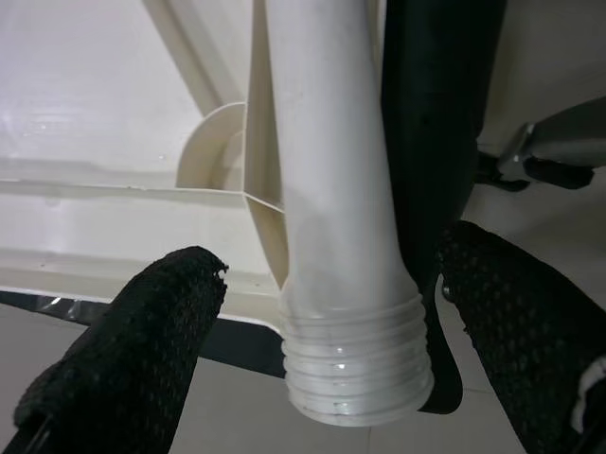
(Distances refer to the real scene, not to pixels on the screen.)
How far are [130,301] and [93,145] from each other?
16.1 cm

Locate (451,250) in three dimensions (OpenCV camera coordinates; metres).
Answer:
(0.036, 0.005, 0.096)

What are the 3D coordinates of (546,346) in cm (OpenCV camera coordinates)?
(4.0, 1.9, 6.4)

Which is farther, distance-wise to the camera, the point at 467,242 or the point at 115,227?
the point at 115,227

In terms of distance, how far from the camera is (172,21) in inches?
6.94

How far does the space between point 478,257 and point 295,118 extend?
0.09m

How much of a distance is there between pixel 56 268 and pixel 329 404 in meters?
0.18

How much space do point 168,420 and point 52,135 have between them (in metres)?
0.19

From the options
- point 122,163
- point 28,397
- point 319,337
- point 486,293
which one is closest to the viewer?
point 28,397

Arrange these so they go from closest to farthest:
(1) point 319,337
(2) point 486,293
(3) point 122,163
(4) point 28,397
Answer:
1. (4) point 28,397
2. (2) point 486,293
3. (1) point 319,337
4. (3) point 122,163

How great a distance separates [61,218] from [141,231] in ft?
0.17

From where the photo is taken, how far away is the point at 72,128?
200 millimetres

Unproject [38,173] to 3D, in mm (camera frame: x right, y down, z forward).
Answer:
(-148, -31, 210)

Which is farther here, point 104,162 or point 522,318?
point 104,162

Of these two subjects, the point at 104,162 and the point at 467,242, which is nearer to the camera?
the point at 467,242

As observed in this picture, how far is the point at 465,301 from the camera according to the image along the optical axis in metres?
0.09

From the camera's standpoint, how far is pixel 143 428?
6.3 cm

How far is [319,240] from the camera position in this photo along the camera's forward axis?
0.459 feet

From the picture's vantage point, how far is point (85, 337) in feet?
0.21

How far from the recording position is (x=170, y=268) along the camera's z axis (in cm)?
8.4

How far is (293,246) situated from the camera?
0.15 m

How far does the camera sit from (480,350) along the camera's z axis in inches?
3.28
